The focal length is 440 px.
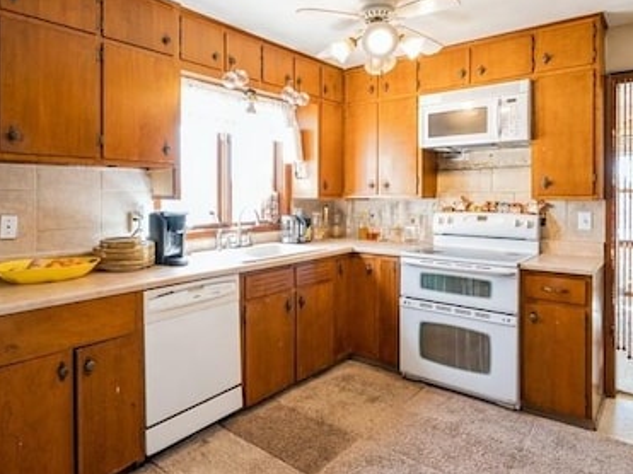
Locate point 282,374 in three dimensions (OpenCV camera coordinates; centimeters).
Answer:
(-24, 89, 302)

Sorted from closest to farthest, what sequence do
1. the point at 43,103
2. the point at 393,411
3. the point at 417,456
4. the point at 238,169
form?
the point at 43,103, the point at 417,456, the point at 393,411, the point at 238,169

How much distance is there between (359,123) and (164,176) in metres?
1.91

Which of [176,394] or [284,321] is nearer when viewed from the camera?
[176,394]

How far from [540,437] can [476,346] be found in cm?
58

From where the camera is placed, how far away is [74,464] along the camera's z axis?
76.7 inches

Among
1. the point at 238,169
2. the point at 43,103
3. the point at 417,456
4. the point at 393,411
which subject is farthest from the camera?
the point at 238,169

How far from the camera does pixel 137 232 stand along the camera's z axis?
8.70ft

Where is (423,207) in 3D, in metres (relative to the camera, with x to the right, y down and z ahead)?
(0.92, -0.28, 3.88)

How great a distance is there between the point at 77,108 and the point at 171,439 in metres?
1.76

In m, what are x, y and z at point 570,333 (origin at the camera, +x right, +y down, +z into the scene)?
(1.48, 0.55, 2.73)

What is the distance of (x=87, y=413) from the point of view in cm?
197

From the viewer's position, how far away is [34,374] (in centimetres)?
179

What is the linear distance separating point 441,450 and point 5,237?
2.50 meters

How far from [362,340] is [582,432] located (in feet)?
4.89

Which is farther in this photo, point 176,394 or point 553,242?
point 553,242

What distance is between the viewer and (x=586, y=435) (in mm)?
2667

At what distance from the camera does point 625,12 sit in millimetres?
2726

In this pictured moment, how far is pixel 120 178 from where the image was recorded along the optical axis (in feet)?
8.53

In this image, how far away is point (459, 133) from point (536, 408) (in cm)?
188

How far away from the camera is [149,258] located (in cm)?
248

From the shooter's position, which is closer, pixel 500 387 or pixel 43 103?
pixel 43 103

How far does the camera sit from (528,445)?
255cm
